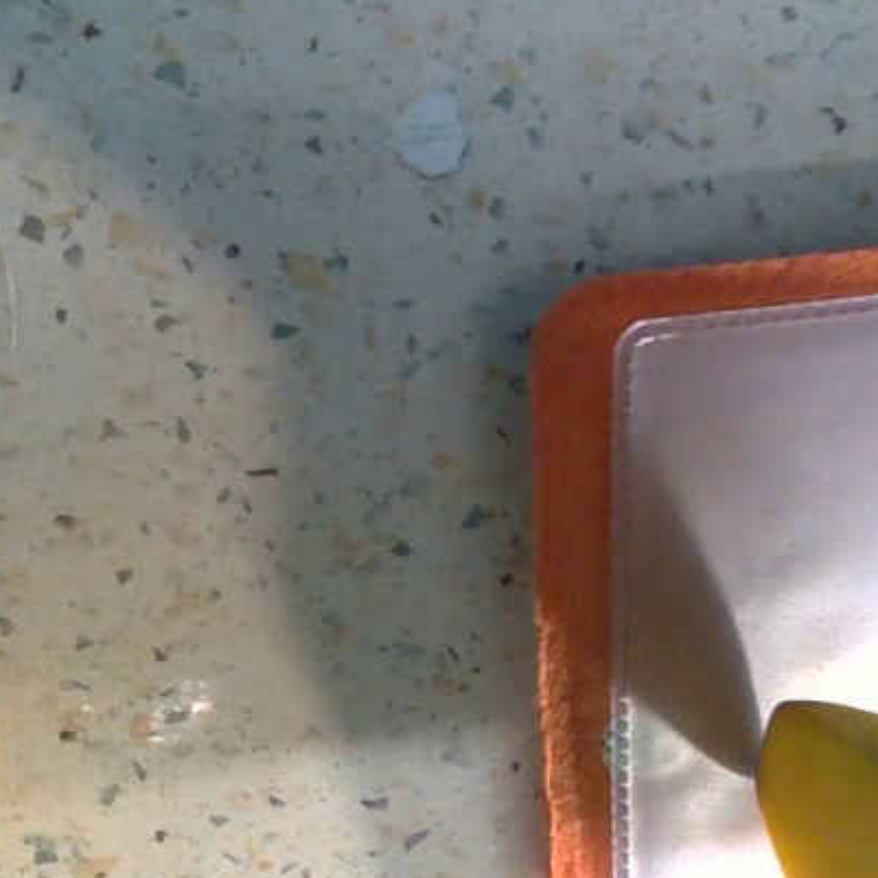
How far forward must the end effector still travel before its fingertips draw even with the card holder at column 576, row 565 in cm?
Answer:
1.0
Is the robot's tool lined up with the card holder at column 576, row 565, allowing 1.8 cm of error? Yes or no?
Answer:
No
